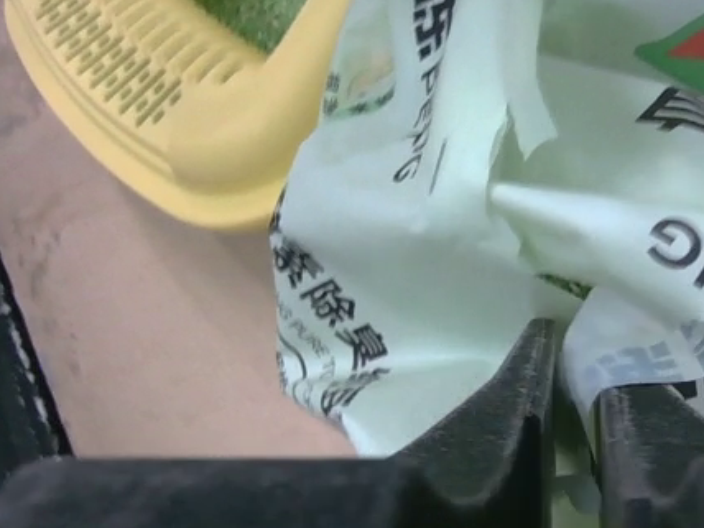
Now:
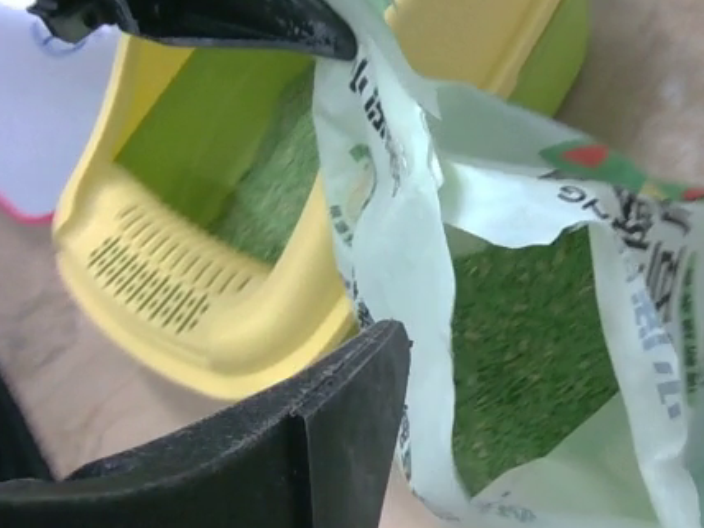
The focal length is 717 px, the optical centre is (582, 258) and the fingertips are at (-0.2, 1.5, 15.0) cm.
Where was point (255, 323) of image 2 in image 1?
[234, 131]
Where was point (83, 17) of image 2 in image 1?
out of view
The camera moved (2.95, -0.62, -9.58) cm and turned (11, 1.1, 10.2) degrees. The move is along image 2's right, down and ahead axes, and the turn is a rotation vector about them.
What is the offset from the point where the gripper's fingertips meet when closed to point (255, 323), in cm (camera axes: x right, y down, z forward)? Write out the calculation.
Match in image 1: (234, 131)
Lens distortion: small
Corrected for the turn = (234, 131) rotated by (-11, -1.1, -10.2) degrees = (215, 333)
Shift in x = 215 - 255 = -40 px
Pixels from centre = 215 - 582 = -367 px
Depth = (focal length * move right - pixels from centre * move ahead) / shift = (717 * 2.95 - (-367) * (-9.58)) / (-40) = (2115.15 - 3515.86) / (-40) = -1400.71 / (-40) = 35.0 cm
Right of the camera = (x - centre x) * depth / focal length = (255 - 582) * 35.0 / 717 = -16.0 cm
Down from the camera = (y - centre y) * depth / focal length = (323 - 258) * 35.0 / 717 = 3.2 cm
Offset = (right, down, depth) - fingertips = (-16.0, 3.2, 35.0) - (-0.2, 1.5, 15.0) = (-15.8, 1.7, 20.0) cm
Between the fingers? no
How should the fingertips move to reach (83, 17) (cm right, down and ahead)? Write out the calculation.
Match in image 1: out of view, so can't triangulate
Depth ≈ 23.9 cm
Right of the camera ≈ -16.9 cm
Down from the camera ≈ -8.2 cm
Offset = (right, down, depth) - fingertips = (-16.9, -8.2, 23.9) - (-0.2, 1.5, 15.0) = (-16.7, -9.7, 8.9) cm
Between the fingers? no
